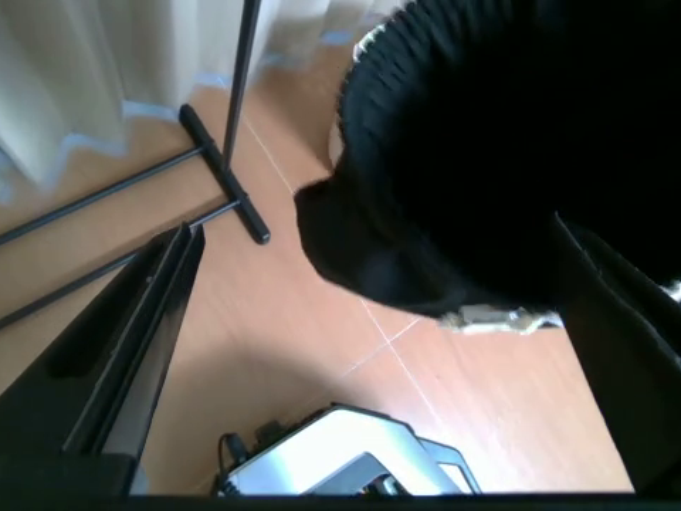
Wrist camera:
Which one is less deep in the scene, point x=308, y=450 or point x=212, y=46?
Point x=308, y=450
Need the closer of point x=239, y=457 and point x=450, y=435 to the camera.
Point x=239, y=457
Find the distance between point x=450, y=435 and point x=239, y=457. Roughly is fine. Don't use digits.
Five hundred thirteen millimetres
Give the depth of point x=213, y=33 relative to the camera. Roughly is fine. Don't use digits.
One thousand four millimetres
